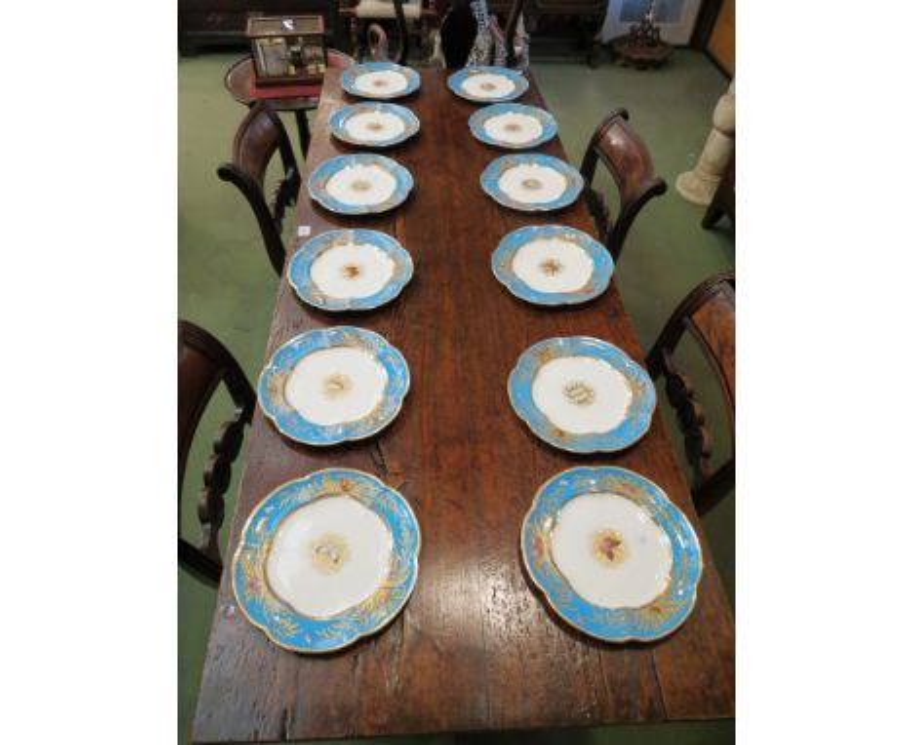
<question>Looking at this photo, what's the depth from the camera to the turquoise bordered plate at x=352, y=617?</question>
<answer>30.1 in</answer>
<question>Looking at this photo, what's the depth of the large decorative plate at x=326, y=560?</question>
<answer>32.0 in</answer>
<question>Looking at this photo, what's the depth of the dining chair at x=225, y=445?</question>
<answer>39.3 in</answer>
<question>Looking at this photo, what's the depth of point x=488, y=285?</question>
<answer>46.4 in</answer>
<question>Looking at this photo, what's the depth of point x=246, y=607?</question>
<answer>30.3 in</answer>
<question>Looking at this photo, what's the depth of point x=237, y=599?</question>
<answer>30.6 in</answer>
